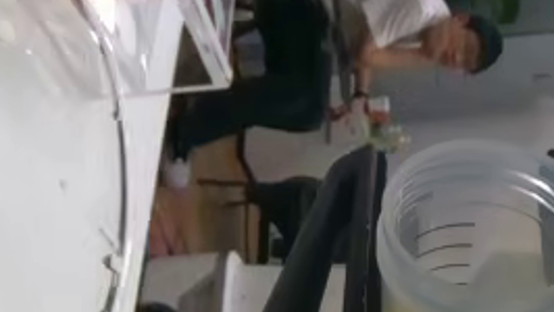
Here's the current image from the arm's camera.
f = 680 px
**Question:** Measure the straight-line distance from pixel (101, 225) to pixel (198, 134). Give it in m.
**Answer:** 2.20

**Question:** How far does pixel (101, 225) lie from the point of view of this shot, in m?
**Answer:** 0.37

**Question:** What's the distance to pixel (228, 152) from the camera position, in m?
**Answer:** 3.25

